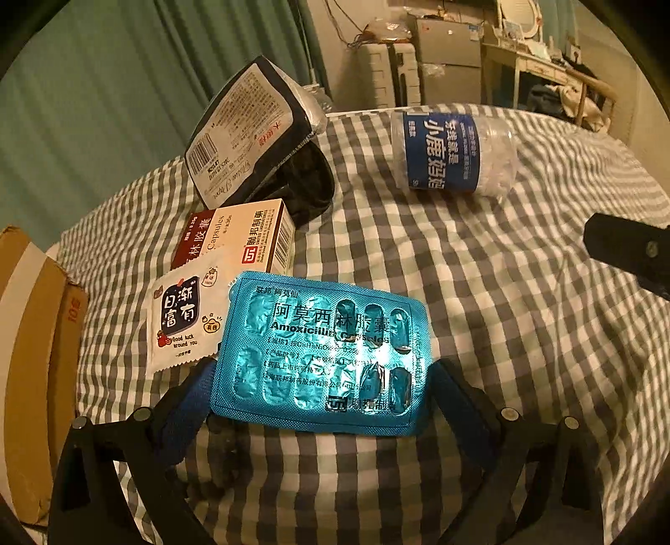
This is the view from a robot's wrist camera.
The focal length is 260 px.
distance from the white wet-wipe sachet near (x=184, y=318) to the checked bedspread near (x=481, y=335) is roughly 15.2 cm
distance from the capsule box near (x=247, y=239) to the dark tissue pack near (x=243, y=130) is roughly 6.9 cm
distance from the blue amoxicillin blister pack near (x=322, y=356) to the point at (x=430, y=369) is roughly 4.7 cm
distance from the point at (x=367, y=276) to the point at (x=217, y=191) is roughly 11.7 cm
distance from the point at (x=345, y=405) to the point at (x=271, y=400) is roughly 2.9 cm
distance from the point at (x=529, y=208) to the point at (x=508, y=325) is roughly 10.0 cm
